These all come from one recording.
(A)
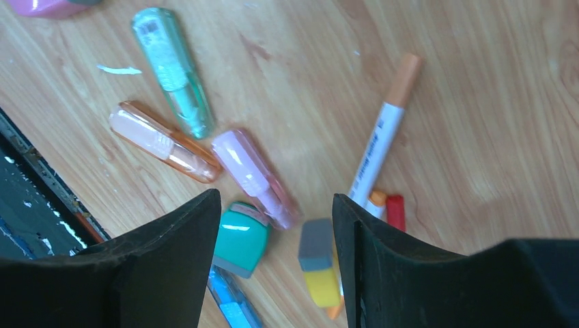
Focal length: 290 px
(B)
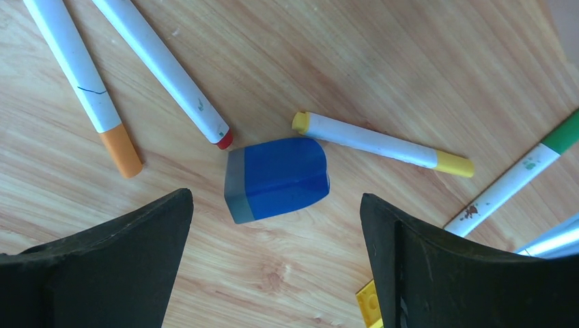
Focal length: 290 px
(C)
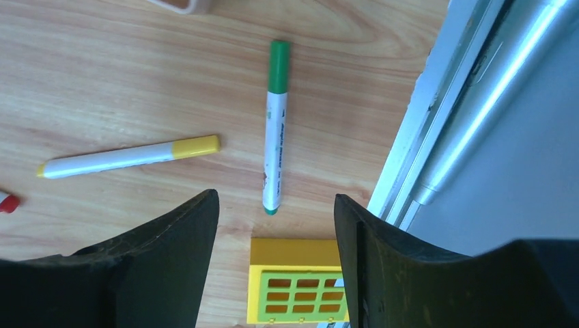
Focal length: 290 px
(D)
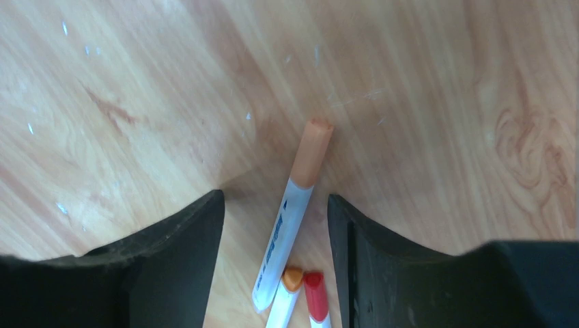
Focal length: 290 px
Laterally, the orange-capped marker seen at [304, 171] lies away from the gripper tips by 0.6 inches to the right.
